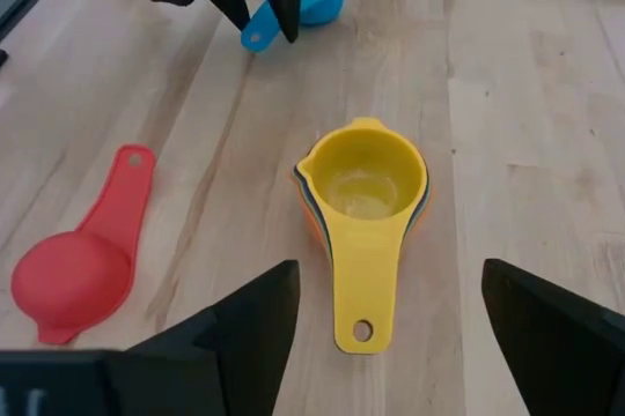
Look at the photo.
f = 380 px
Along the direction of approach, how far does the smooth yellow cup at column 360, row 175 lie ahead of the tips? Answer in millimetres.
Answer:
153
